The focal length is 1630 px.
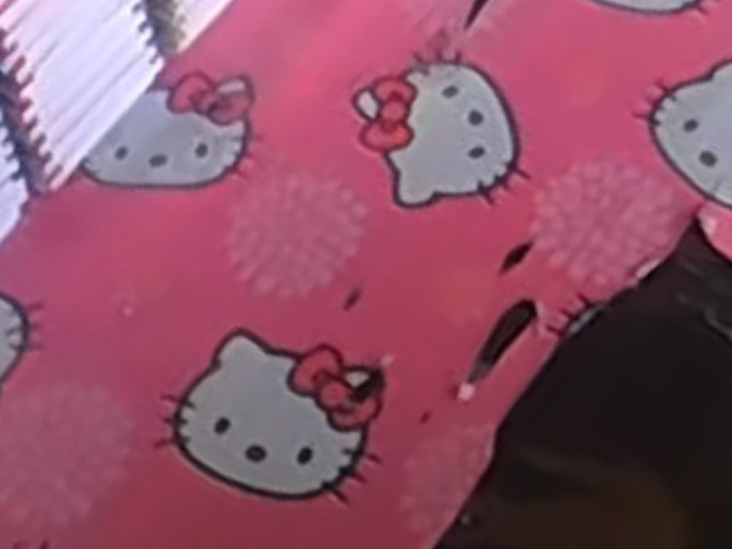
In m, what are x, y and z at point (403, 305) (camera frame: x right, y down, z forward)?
(0.017, 0.014, 0.729)

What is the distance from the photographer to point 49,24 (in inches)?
28.47

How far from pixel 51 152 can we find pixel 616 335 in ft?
0.899

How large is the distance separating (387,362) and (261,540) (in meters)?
0.098

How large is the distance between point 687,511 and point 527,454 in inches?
2.72

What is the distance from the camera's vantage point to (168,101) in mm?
805

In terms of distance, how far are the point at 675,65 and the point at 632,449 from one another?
0.215m

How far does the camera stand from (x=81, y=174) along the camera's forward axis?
0.778 m

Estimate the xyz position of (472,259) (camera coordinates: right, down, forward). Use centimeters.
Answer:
(4.8, -0.7, 74.6)

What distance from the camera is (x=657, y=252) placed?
0.738 metres

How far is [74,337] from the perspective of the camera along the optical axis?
0.721m

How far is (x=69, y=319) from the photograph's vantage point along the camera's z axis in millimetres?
728

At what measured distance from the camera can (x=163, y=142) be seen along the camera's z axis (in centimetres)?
78.7

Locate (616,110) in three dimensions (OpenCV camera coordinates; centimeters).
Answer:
(12.2, -8.0, 79.5)

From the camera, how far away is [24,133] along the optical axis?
73.8 cm

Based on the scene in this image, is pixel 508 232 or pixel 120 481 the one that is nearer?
pixel 120 481

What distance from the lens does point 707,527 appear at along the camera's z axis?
2.203 ft

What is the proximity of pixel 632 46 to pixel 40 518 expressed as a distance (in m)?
0.374

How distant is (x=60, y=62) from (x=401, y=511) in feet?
0.846

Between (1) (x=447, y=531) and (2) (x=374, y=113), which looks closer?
(1) (x=447, y=531)
